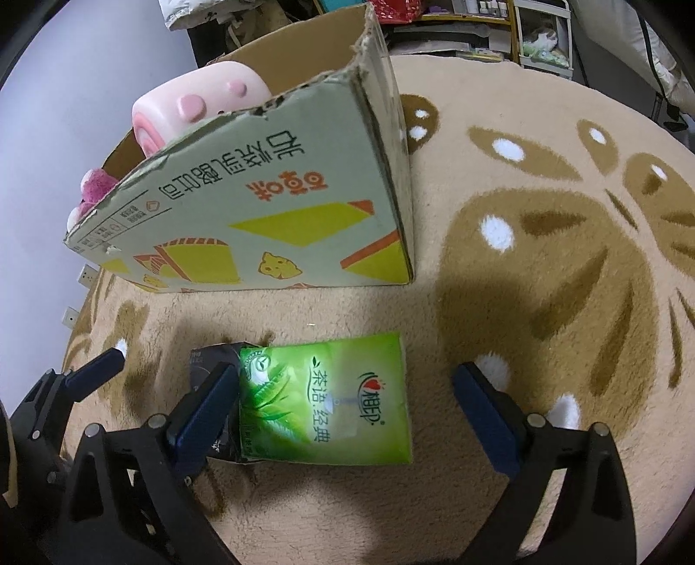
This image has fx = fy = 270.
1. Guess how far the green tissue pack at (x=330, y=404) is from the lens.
9.5 cm
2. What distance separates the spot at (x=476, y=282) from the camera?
12.3 cm
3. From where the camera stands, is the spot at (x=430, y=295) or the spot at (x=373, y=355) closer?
the spot at (x=373, y=355)
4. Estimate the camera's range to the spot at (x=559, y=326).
10.0 cm
